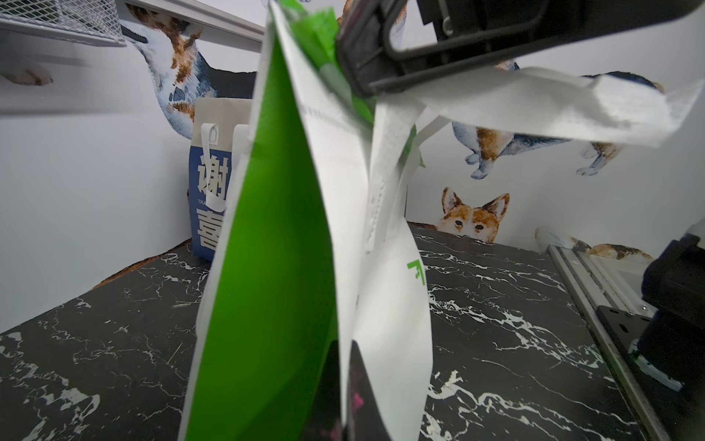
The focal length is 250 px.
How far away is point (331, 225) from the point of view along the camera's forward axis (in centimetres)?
6.8

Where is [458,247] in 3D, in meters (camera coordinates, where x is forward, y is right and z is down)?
(0.529, 0.244, 0.065)

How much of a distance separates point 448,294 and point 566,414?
0.173 m

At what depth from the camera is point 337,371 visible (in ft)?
0.240

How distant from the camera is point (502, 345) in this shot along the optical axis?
12.47 inches

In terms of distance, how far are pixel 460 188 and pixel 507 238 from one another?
0.163 meters

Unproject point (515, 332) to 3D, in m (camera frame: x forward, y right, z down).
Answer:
(0.335, 0.232, 0.150)

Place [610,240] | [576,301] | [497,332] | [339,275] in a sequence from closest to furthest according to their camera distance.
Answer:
1. [339,275]
2. [497,332]
3. [576,301]
4. [610,240]

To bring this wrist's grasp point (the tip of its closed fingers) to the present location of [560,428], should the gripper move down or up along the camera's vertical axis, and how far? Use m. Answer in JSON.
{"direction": "down", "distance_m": 0.143}

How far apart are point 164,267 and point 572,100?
51.5cm

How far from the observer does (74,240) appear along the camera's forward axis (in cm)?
37.8

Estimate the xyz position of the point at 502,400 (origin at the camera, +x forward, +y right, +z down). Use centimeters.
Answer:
(25.8, 16.6, 18.2)

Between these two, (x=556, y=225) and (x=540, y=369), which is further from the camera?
(x=556, y=225)

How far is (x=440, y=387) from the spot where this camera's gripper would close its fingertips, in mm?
233

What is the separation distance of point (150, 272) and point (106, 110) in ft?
0.815

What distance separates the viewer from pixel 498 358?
0.983ft

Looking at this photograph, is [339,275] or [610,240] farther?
[610,240]

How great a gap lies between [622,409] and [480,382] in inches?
5.56

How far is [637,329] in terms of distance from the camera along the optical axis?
342mm

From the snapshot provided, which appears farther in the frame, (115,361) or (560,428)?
(115,361)

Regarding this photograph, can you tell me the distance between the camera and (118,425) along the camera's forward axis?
0.217 metres

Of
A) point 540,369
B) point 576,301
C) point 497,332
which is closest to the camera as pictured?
point 540,369

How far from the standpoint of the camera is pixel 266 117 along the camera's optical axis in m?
0.072

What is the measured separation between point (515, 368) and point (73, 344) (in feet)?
1.683

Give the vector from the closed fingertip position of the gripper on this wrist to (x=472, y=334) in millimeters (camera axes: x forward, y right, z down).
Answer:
(234, 171, 99)

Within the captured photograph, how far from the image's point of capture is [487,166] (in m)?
0.580

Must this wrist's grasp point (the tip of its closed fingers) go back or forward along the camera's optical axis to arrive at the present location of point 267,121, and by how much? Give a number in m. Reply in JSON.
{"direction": "back", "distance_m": 0.023}
